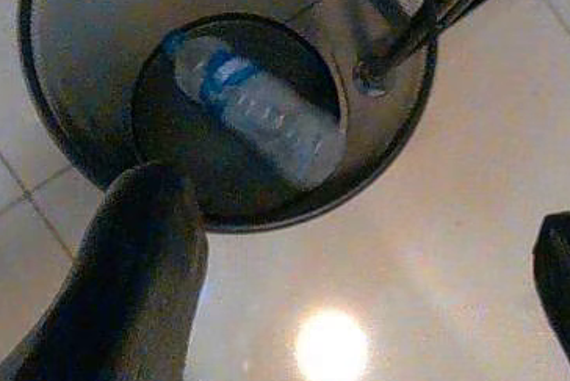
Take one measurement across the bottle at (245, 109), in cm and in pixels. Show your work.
Actual size ~ 6.0 cm
Edges: (230, 128), (273, 76)
Size in the image = sqrt((273 - 230)**2 + (128 - 76)**2) = 67 px
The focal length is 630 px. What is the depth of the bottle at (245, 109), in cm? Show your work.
Depth = focal length * actual size / size in the image = 630 * 6.0 / 67 = 56.4 cm
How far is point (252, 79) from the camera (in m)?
0.555
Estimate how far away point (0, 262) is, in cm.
58.5
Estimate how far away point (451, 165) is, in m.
0.651
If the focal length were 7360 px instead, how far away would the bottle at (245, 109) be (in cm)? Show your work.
Depth = focal length * actual size / size in the image = 7360 * 6.0 / 67 = 659.1 cm
